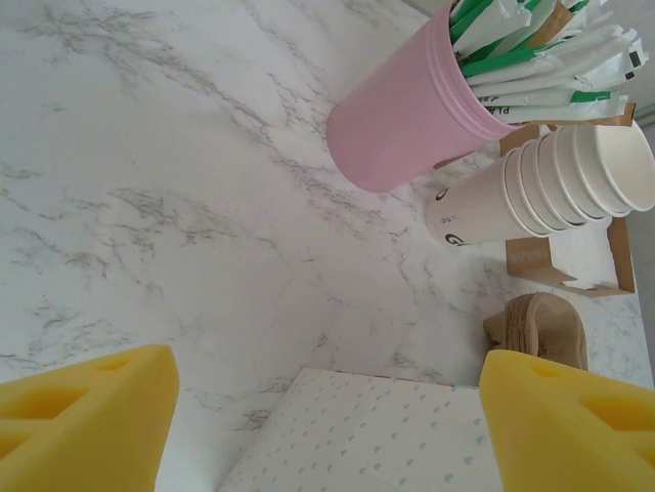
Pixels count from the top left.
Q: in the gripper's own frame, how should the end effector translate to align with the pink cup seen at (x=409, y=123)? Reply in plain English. Correction is 2.4 inches right and 0.1 inches up.
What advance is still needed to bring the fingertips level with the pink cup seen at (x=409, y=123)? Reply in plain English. About 10.1 inches.
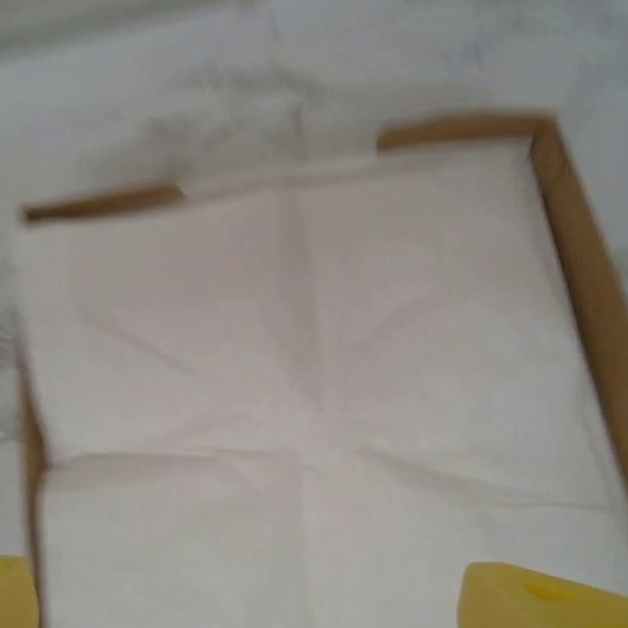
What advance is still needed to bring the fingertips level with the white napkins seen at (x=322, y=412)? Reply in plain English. About 4.8 inches.
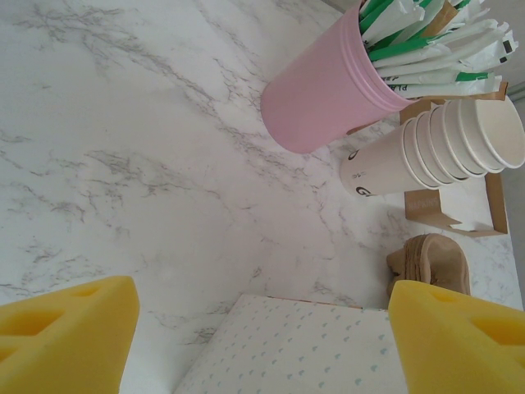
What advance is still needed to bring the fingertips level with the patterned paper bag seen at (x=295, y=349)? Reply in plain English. About 2.4 inches.
